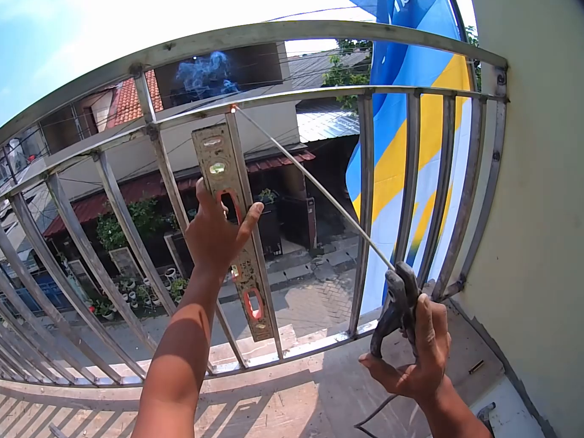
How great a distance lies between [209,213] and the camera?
1.344ft

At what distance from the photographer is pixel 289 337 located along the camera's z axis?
36.20 inches

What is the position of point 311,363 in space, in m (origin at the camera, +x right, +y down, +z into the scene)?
(0.086, 0.513, 0.838)

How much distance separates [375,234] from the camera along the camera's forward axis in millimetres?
1308

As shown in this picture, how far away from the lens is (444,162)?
0.561 metres

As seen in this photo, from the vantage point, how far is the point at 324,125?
6797 mm

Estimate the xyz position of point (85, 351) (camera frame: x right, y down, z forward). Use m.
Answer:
(-0.605, 0.397, 0.524)

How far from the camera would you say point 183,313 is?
0.342 meters

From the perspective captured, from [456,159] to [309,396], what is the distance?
1036 millimetres

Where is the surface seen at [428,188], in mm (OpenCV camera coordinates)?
(571, -129, 974)

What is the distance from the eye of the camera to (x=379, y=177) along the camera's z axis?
1.224 metres

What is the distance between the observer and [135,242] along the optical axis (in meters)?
0.420

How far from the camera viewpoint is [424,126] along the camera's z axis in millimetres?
866
